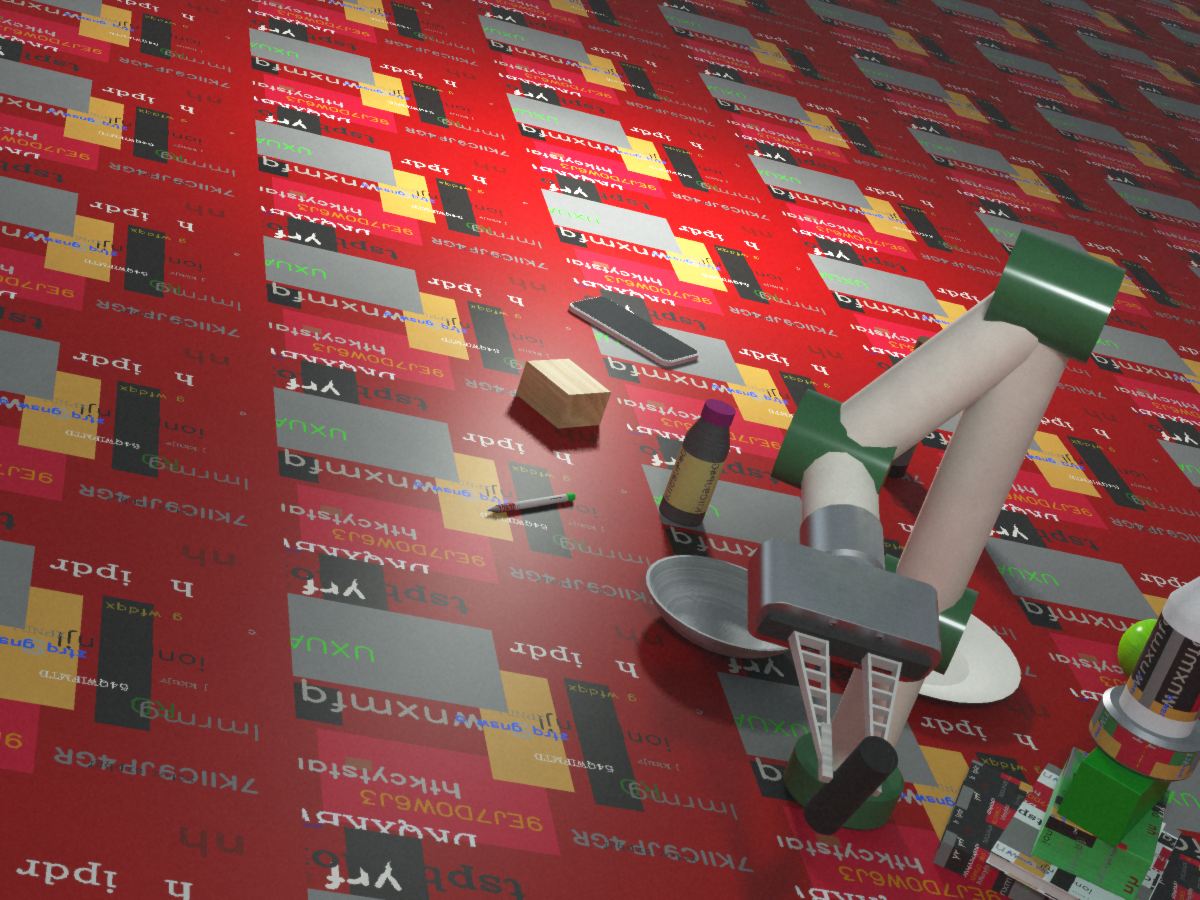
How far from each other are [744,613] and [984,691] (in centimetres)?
22.2

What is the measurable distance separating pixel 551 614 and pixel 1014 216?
174.0 centimetres

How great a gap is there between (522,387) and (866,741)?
3.082 feet

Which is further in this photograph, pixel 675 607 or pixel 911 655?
pixel 675 607

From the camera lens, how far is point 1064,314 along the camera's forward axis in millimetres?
1486

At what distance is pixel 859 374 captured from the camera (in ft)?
8.571

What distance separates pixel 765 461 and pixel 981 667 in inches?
14.86

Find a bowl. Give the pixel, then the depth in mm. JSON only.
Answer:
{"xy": [707, 604], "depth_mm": 1980}

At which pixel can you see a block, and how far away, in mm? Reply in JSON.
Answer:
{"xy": [563, 393], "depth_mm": 2210}

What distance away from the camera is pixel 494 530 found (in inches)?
78.29

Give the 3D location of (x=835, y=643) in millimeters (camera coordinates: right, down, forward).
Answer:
(154, 126, 1469)

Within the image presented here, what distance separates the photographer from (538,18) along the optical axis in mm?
3580

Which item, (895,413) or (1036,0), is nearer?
(895,413)

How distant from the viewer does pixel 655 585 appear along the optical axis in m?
1.946

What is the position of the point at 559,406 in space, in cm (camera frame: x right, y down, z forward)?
(-4.0, -4.3, 221.5)

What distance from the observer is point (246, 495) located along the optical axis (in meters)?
1.906

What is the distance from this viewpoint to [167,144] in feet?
8.464

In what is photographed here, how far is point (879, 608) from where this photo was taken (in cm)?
148.0

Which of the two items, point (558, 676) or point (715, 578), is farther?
point (715, 578)
